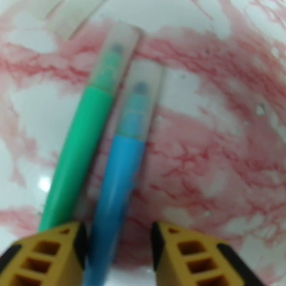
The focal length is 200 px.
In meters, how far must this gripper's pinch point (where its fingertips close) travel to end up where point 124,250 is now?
0.015

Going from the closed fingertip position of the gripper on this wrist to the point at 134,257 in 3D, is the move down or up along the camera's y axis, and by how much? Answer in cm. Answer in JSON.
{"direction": "down", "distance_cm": 1.9}

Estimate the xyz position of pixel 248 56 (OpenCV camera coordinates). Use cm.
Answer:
(6.4, -5.0, 9.5)

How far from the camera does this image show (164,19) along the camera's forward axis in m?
0.094

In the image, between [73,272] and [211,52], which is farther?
[211,52]

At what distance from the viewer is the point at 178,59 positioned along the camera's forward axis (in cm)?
9.4

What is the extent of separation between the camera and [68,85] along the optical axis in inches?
3.72

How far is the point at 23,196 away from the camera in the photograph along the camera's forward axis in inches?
3.78

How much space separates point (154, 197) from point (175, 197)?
0.011 m

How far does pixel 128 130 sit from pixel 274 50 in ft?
0.363

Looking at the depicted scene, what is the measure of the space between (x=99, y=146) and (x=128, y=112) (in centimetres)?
2.4

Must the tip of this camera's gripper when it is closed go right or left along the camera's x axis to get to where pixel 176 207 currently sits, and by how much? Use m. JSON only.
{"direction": "right", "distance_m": 0.026}

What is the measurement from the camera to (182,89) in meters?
0.095

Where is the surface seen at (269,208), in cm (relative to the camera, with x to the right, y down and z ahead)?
(8.2, 4.1, 9.7)

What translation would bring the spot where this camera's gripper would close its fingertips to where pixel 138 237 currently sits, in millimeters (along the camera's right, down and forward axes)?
(7, 5, 5)

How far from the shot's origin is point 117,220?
80 mm

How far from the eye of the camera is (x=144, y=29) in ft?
0.308

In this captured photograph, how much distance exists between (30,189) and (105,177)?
0.051m

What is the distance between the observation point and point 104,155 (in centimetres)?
9.5

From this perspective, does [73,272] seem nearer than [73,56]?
Yes

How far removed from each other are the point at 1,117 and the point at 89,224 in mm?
83

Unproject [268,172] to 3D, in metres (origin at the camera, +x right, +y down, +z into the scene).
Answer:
(0.076, 0.018, 0.096)

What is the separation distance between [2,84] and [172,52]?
10.3cm

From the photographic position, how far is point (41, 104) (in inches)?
3.73
